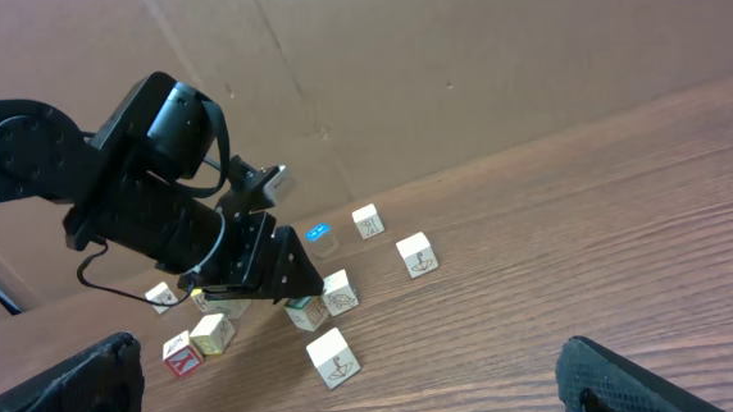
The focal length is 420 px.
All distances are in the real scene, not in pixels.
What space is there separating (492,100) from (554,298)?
1.044 ft

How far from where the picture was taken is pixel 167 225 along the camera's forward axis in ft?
0.995

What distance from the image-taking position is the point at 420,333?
35.2 centimetres

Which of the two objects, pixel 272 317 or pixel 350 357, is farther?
pixel 272 317

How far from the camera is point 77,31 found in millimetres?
584

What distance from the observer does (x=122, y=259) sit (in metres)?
0.790

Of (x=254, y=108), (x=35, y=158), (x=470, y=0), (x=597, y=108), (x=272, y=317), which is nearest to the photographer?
(x=35, y=158)

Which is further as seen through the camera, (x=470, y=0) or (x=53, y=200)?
(x=470, y=0)

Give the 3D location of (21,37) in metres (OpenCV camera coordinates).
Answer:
(-0.510, -0.249, 0.600)

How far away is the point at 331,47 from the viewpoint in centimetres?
55.1

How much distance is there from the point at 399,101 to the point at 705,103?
0.358 meters

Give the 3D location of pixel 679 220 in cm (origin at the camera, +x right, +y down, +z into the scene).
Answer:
(25.6, 1.2, 34.0)

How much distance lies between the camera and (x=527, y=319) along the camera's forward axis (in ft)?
1.050

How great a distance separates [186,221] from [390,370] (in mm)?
197

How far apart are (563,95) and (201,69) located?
19.53 inches

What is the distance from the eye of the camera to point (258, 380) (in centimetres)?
38.4

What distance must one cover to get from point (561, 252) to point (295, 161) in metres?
0.405

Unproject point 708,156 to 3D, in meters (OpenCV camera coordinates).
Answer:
(0.324, -0.047, 0.395)

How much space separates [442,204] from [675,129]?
0.873 feet

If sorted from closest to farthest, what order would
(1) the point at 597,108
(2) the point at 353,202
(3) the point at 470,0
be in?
(3) the point at 470,0 → (1) the point at 597,108 → (2) the point at 353,202

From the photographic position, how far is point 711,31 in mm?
488

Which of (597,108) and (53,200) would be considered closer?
(53,200)

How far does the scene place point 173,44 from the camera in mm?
574
